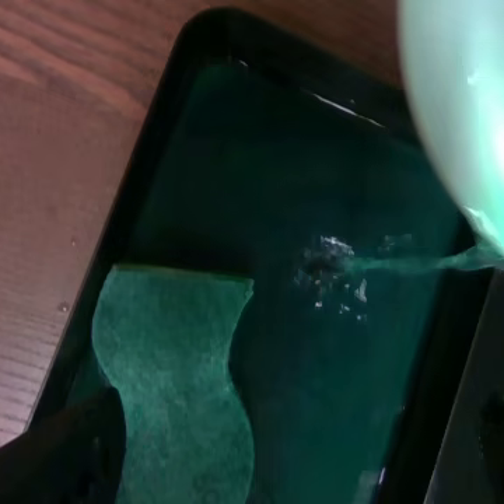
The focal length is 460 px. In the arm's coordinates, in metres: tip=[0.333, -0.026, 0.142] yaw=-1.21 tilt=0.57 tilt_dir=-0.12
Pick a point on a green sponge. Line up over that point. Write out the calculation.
Green sponge: pixel (174, 371)
Going straight down, the gripper lands at: (225, 333)
Offset right in the image ≈ -0.024 m
Offset up in the image ≈ -0.018 m
Image right, in the arm's axes = (cos(yaw), sin(yaw)) = (cos(-1.21), sin(-1.21)) = (0.353, -0.936)
Image up, in the arm's axes = (-sin(yaw), cos(yaw)) = (0.936, 0.353)
Move = offset right · image right + offset up · image up = -0.024 · (0.353, -0.936) + (-0.018) · (0.936, 0.353) = (-0.025, 0.016) m
Target = tip + move = (0.333, -0.026) + (-0.025, 0.016) = (0.308, -0.010) m
Length of the move = √((-0.025)² + 0.016²) = 0.030 m
Lined up already (within 0.02 m)? 0.030 ≥ 0.02, so no
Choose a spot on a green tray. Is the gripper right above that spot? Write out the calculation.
Green tray: pixel (314, 182)
Going straight down, the gripper lands at: (225, 333)
Offset right in the image ≈ 0.050 m
Offset up in the image ≈ 0.079 m
Image right, in the arm's axes = (cos(yaw), sin(yaw)) = (cos(-1.21), sin(-1.21)) = (0.353, -0.936)
Image up, in the arm's axes = (-sin(yaw), cos(yaw)) = (0.936, 0.353)
Move = offset right · image right + offset up · image up = 0.050 · (0.353, -0.936) + 0.079 · (0.936, 0.353) = (0.092, -0.019) m
Target = tip + move = (0.333, -0.026) + (0.092, -0.019) = (0.425, -0.045) m
Length of the move = √(0.092² + (-0.019)²) = 0.094 m
Lined up (within 0.02 m)? 0.094 ≥ 0.02, so no
